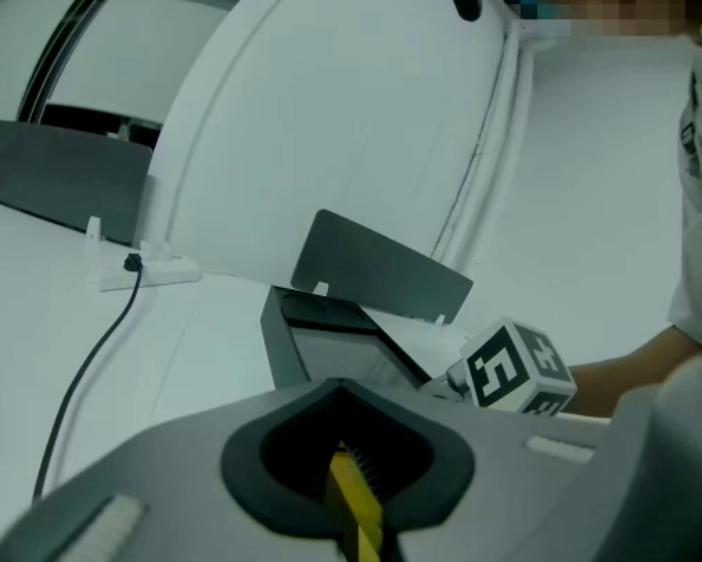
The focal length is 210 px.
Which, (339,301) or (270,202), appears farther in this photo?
(270,202)

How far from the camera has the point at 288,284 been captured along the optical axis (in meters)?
0.675

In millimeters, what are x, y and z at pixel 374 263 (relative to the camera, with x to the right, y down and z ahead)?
(74, -54, 651)

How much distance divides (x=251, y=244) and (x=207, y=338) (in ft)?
1.235

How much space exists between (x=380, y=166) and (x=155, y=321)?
73.9 centimetres

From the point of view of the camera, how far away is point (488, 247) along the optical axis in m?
0.954

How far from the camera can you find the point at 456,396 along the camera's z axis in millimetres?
196

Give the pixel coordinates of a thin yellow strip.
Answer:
(356, 521)

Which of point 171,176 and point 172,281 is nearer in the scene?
point 172,281

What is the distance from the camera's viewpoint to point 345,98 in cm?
53.4

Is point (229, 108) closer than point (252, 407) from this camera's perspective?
No

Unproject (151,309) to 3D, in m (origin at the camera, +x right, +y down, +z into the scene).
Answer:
(-0.321, 0.048, 0.255)

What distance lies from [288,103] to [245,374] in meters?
0.686

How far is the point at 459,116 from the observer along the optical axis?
0.716 meters

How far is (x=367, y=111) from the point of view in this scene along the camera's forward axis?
22.67 inches

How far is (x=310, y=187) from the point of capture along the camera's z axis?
598 millimetres

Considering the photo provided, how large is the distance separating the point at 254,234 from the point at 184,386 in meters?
0.482

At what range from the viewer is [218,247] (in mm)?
543
